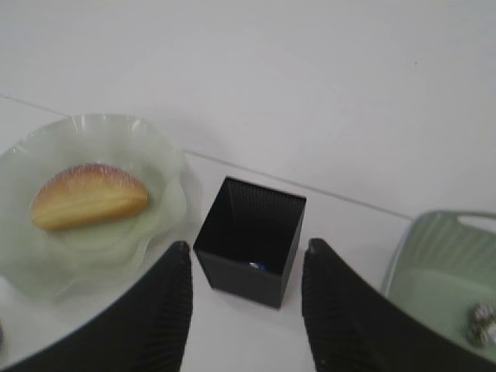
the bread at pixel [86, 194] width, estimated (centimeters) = 6.0
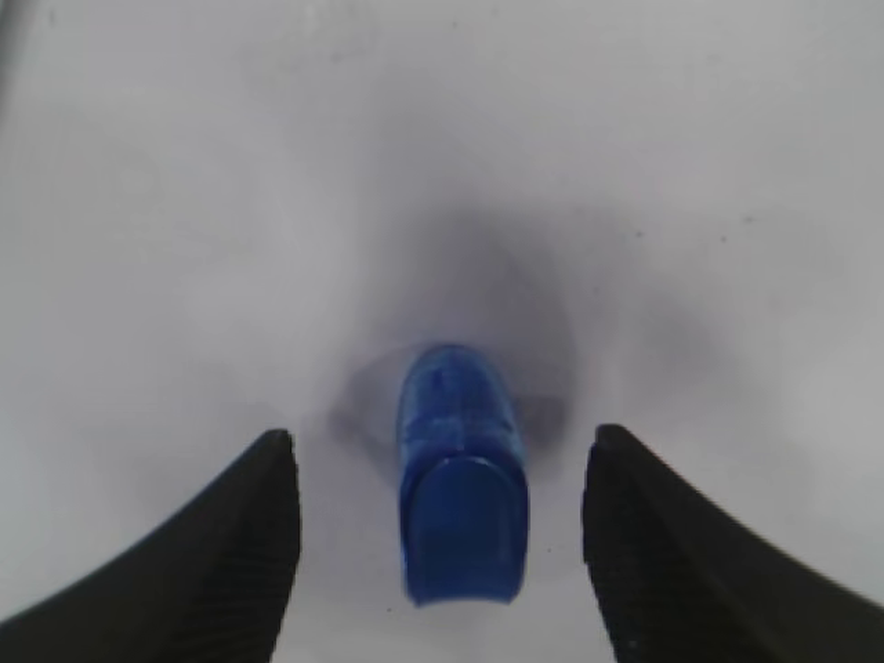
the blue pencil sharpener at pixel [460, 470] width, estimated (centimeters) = 1.8
